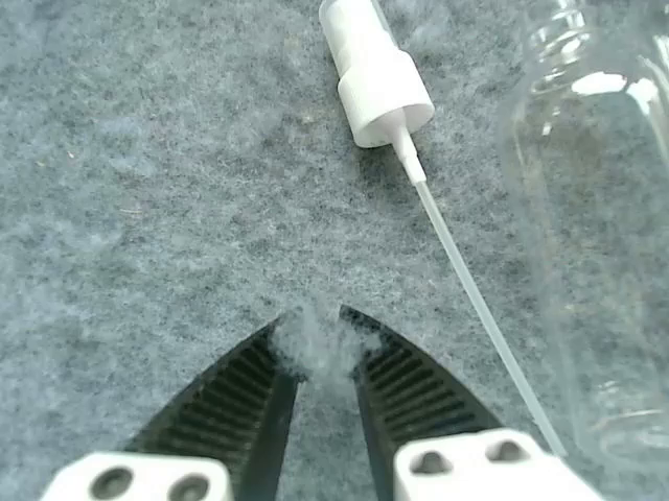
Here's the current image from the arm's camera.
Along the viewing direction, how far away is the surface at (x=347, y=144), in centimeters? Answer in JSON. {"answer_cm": 14.2}
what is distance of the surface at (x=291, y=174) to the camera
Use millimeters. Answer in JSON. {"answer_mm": 142}
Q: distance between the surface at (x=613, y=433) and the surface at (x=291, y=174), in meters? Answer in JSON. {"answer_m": 0.117}
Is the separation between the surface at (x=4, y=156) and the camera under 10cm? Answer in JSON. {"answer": false}
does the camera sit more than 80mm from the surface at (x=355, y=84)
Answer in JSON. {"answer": true}
